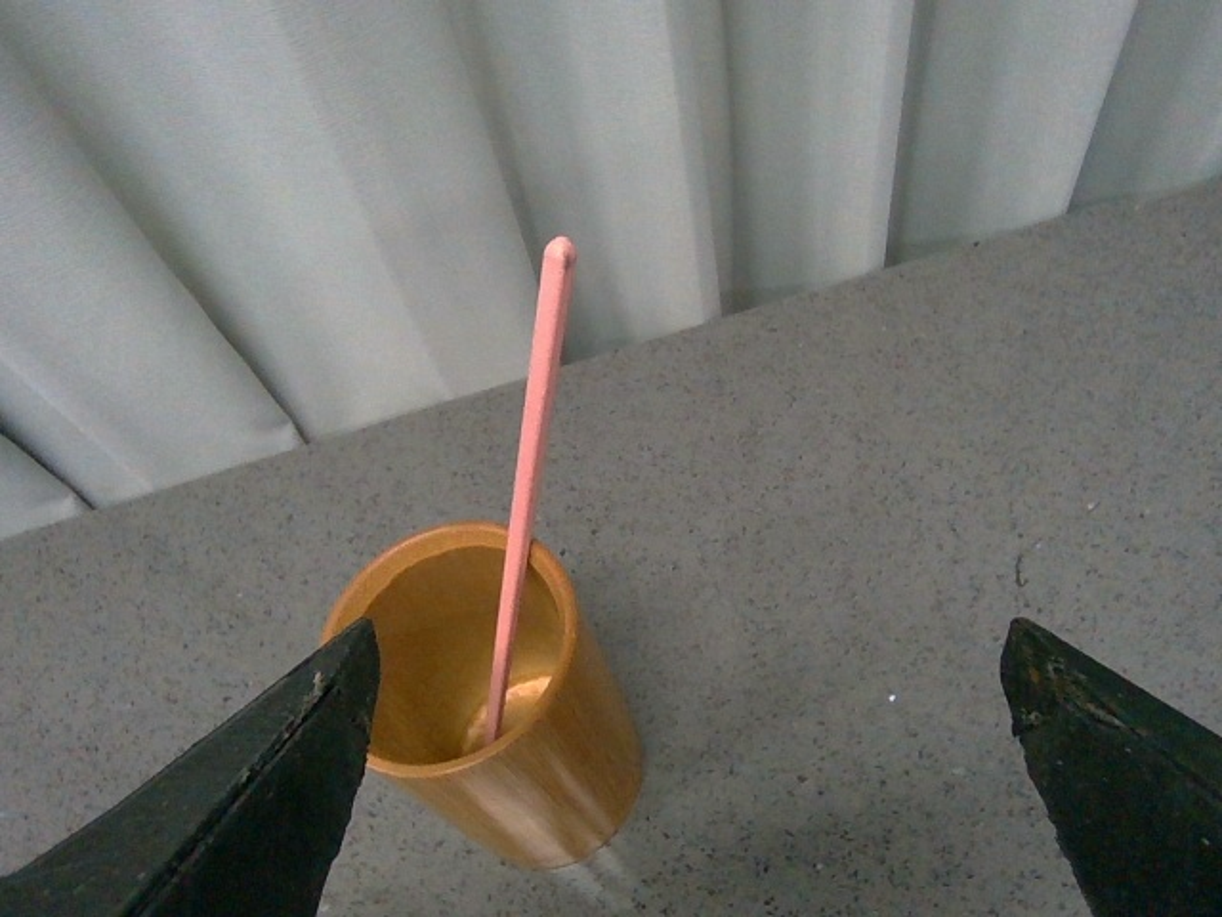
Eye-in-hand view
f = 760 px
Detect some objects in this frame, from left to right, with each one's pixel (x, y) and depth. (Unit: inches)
pink stick: [560, 256], 7.5 in
orange cup: [562, 776], 9.2 in

